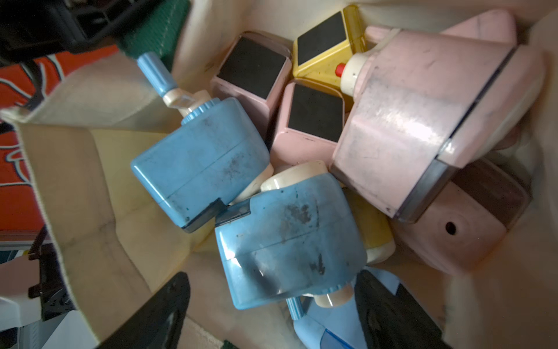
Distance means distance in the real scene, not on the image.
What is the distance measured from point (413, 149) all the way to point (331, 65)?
9.0cm

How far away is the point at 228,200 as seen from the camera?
0.414ft

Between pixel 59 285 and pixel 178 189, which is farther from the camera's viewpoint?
pixel 59 285

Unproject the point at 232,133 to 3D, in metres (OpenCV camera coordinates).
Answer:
(-0.026, -0.022, 0.124)

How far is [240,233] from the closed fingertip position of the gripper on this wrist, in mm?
33

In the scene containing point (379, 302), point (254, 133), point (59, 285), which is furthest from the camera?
point (59, 285)

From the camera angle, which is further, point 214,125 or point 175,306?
point 214,125

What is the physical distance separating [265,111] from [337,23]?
82mm

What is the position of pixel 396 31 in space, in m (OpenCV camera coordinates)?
(0.071, -0.075, 0.112)

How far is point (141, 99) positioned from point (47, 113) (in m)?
0.040

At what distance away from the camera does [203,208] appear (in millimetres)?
122

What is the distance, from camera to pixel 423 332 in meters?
0.061

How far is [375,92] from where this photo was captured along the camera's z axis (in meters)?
0.109

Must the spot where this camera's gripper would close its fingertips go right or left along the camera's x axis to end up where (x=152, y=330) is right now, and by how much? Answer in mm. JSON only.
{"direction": "left", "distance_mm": 43}

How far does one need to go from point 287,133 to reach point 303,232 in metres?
0.070

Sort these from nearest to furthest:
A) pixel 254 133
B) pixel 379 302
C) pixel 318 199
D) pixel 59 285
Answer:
pixel 379 302 → pixel 318 199 → pixel 254 133 → pixel 59 285

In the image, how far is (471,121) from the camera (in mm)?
85

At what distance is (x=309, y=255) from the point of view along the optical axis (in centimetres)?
10.9

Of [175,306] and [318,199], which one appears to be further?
[318,199]

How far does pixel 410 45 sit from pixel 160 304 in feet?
0.527

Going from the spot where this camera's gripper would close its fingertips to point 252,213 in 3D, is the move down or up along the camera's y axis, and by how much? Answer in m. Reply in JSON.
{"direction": "up", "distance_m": 0.027}

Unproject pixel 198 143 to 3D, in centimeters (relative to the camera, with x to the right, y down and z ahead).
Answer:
(-4.5, -1.5, 11.8)

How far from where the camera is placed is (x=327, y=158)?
152mm

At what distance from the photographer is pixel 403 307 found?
72 mm

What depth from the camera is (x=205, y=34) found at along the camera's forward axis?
0.402 feet

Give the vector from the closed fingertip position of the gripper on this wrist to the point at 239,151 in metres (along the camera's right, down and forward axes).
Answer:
(-0.023, -0.062, 0.030)

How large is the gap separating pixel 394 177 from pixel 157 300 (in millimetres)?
126
